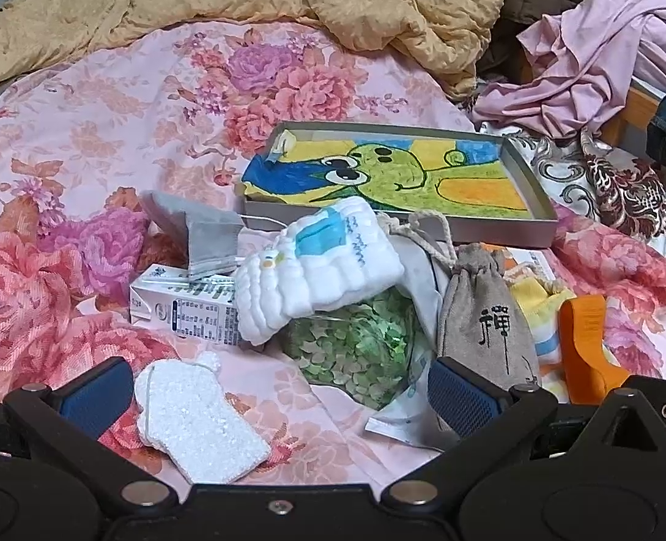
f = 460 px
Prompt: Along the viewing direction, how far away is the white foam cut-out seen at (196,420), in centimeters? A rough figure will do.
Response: 27

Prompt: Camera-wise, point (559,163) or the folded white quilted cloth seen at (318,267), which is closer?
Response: folded white quilted cloth seen at (318,267)

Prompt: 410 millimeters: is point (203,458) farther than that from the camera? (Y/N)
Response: N.

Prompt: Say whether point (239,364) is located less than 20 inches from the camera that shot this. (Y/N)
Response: Y.

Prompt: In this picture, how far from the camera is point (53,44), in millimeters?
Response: 645

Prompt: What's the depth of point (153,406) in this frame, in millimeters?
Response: 265

